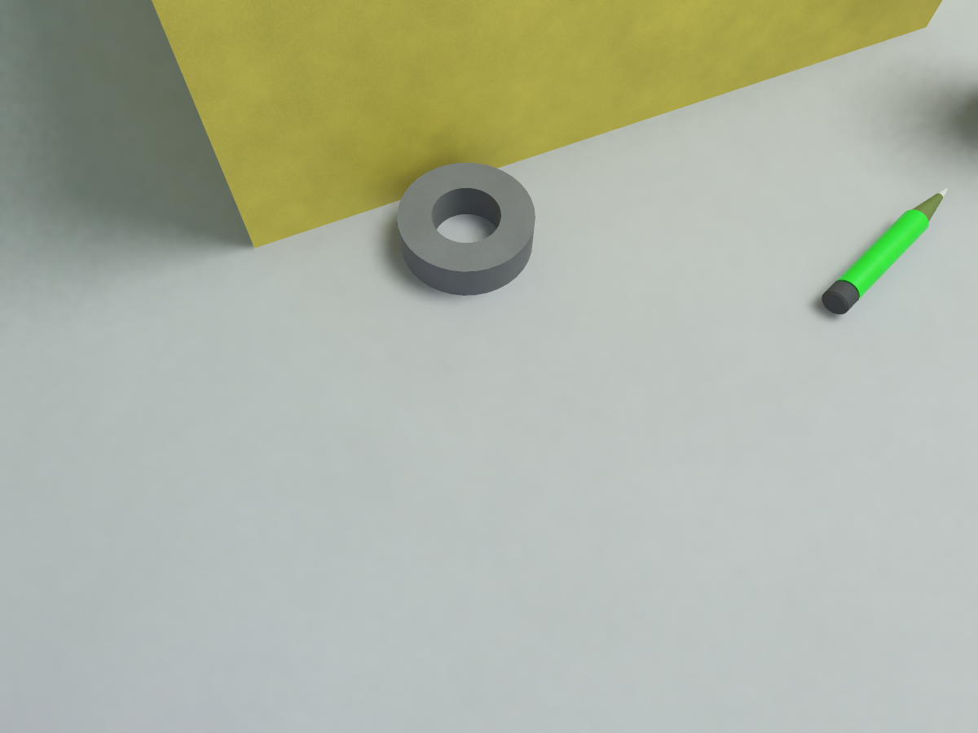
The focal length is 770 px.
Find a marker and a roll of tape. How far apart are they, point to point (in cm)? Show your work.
Marker: at (880, 256), depth: about 35.3 cm
Roll of tape: at (460, 198), depth: about 36.7 cm
Gap in the image plane: about 19.5 cm
Depth gap = 36.7 - 35.3 = 1.4 cm
Total distance = sqrt(gap in the image plane^2 + depth gap^2) = sqrt(19.5^2 + 1.4^2) = 19.6 cm
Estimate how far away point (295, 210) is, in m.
0.357
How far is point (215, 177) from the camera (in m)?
0.386
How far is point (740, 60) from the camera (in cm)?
40.2
